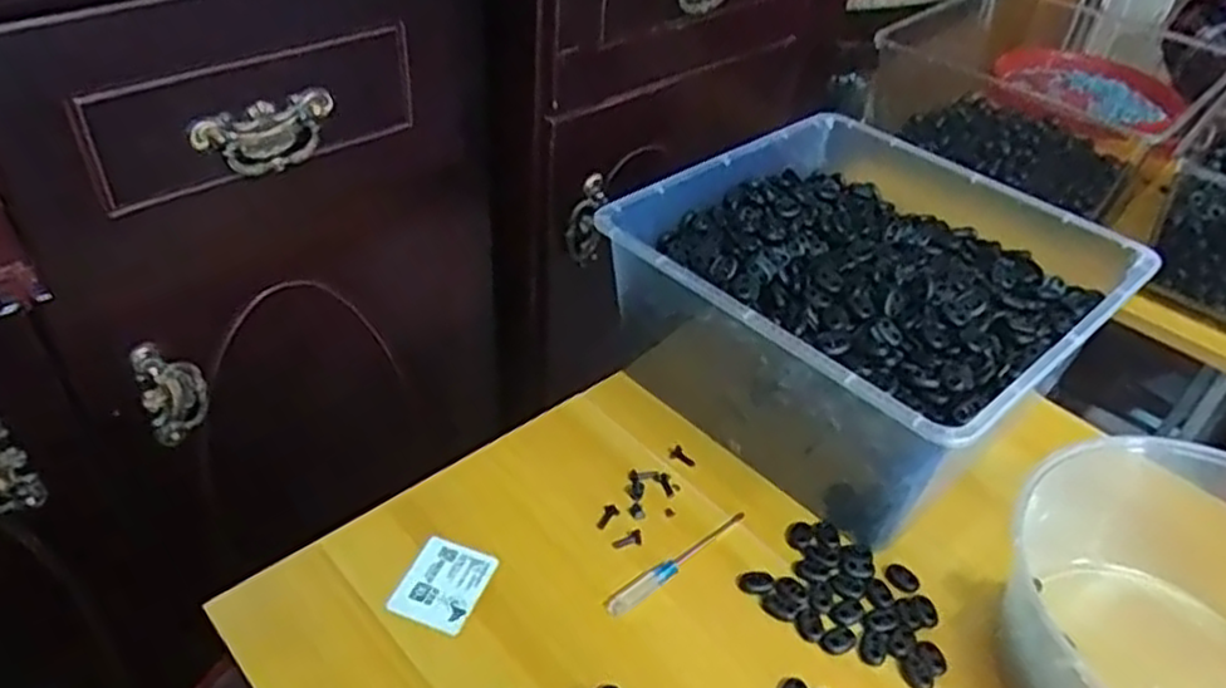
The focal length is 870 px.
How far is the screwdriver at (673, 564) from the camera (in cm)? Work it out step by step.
Opposite edges: (608, 611), (744, 513)
Actual size across the view ≈ 10.8 cm
Size in pixels = √((744 - 608)² + (611 - 513)²) = 168 px
Distance = focal length · actual size / size in pixels = 870 · 10.8 / 168 = 55.9 cm
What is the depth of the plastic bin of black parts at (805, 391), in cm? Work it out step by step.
Opposite edges: (601, 206), (958, 474)
Actual size across the view ≈ 34.3 cm
Size in pixels = √((958 - 601)² + (474 - 206)²) = 446 px
Distance = focal length · actual size / size in pixels = 870 · 34.3 / 446 = 66.9 cm
